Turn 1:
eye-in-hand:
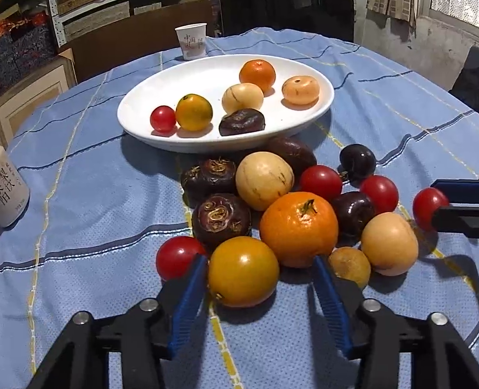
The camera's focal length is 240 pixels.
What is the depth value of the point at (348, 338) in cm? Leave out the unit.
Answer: 6.0
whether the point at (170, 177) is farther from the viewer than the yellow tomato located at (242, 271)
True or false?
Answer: true
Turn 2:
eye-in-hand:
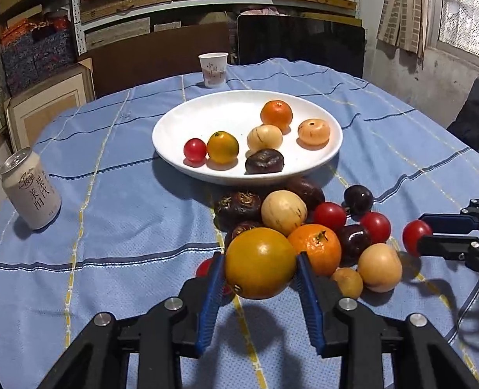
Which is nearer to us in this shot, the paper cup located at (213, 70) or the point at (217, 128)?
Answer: point at (217, 128)
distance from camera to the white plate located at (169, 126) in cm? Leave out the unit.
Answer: 33.1
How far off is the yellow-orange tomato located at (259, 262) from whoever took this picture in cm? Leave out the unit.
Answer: 10.5
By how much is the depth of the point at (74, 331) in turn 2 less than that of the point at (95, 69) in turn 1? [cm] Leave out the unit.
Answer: 87.2
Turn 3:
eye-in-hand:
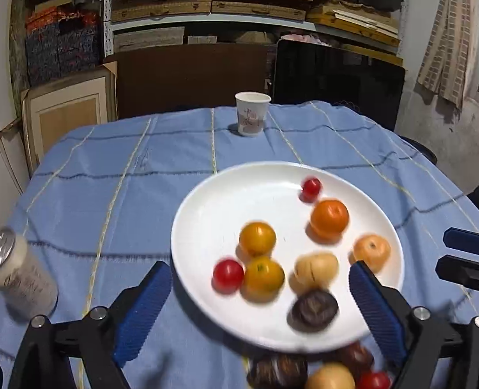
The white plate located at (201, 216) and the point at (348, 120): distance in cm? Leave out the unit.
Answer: 54.8
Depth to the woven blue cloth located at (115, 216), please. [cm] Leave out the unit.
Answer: 29.7
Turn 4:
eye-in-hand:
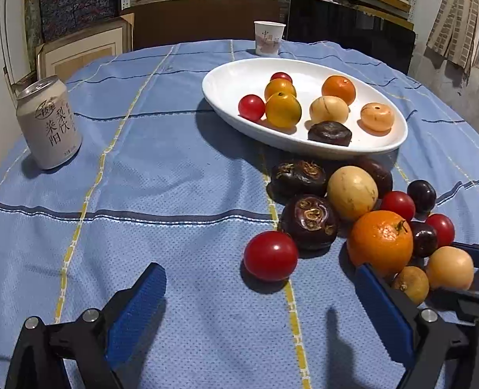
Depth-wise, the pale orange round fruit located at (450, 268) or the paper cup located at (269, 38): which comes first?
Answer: pale orange round fruit
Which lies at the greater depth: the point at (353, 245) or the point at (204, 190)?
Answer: point at (204, 190)
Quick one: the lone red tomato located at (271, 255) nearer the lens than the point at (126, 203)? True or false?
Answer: true
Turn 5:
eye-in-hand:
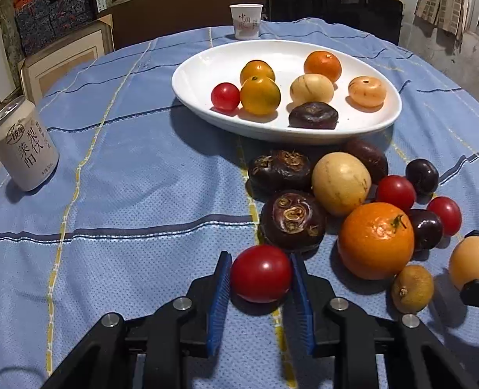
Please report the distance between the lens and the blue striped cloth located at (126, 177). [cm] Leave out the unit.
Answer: 18.8
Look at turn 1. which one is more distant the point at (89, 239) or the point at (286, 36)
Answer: point at (286, 36)
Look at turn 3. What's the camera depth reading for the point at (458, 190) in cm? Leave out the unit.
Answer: 35.8
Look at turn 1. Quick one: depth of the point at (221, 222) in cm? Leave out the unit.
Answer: 14.4
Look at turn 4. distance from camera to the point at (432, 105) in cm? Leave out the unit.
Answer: 38.1
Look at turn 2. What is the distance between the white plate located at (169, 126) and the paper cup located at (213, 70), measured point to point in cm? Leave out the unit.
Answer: 27.6
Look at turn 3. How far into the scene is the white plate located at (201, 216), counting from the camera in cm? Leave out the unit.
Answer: 27.3
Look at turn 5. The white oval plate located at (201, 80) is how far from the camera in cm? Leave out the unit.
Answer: 26.0
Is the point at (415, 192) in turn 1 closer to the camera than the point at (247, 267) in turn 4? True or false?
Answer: false
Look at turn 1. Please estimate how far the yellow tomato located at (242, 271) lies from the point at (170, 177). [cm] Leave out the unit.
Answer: 12.8
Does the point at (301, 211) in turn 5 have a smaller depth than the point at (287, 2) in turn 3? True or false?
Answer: true
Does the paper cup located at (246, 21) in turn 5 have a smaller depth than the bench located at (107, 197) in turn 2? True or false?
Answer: false
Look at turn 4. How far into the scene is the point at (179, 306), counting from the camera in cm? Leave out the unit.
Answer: 12.5
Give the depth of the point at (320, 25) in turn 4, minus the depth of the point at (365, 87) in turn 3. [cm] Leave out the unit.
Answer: -21.0
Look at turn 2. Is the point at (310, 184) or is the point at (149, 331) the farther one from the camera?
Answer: point at (310, 184)
